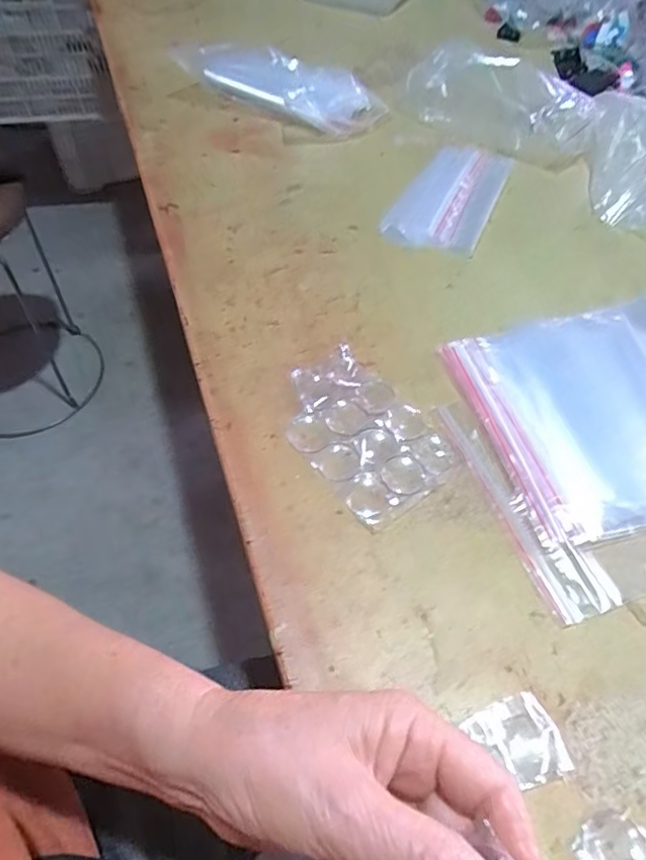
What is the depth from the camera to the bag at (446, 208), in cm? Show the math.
Edges: (470, 148), (419, 249)
Physical size across the view ~ 11.4 cm
Size in the image = sqrt((470 - 419)**2 + (249 - 148)**2) = 113 px
Focal length ~ 580 px
Distance from the camera = focal length * physical size / size in the image = 580 * 11.4 / 113 = 58.5 cm
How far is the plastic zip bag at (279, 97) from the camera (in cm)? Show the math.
Edges: (178, 50), (380, 119)
Physical size across the view ~ 24.8 cm
Size in the image = sqrt((380 - 178)**2 + (119 - 50)**2) = 213 px
Distance from the camera = focal length * physical size / size in the image = 580 * 24.8 / 213 = 67.5 cm
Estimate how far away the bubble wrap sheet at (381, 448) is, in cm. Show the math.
Edges: (299, 367), (418, 501)
Physical size across the view ~ 12.5 cm
Size in the image = sqrt((418 - 299)**2 + (501 - 367)**2) = 179 px
Distance from the camera = focal length * physical size / size in the image = 580 * 12.5 / 179 = 40.5 cm
